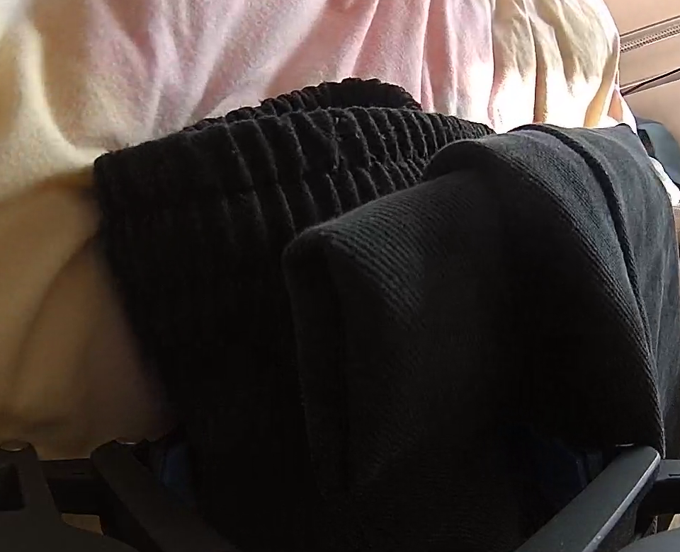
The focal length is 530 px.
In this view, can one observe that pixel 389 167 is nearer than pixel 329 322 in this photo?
No

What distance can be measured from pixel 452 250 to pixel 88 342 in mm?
82

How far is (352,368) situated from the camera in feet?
0.305

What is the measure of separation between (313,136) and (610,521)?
0.327 feet

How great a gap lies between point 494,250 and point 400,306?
28 mm

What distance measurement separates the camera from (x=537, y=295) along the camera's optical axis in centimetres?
10.5

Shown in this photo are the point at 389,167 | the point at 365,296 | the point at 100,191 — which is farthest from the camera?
the point at 389,167

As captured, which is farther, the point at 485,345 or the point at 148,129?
the point at 148,129

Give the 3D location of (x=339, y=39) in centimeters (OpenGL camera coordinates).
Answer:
(-0.1, 9.9, -20.6)

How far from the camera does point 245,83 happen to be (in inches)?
6.30

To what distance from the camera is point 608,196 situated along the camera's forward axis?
0.115 m

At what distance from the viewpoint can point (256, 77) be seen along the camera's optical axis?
0.164 metres

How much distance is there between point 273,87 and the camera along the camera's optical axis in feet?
0.574

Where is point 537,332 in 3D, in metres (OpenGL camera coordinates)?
(0.042, -0.012, -0.107)

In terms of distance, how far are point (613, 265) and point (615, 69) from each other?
1.476 ft

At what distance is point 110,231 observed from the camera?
0.369ft

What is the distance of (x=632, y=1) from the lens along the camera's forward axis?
132.9cm

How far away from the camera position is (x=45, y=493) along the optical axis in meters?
0.073

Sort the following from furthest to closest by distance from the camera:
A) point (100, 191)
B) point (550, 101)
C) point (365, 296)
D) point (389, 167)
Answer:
point (550, 101), point (389, 167), point (100, 191), point (365, 296)

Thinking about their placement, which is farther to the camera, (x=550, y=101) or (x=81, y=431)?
(x=550, y=101)

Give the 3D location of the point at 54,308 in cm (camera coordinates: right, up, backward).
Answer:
(-6.3, -0.7, -10.6)

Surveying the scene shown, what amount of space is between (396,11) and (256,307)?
0.187 metres

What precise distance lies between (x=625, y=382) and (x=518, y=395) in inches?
0.99
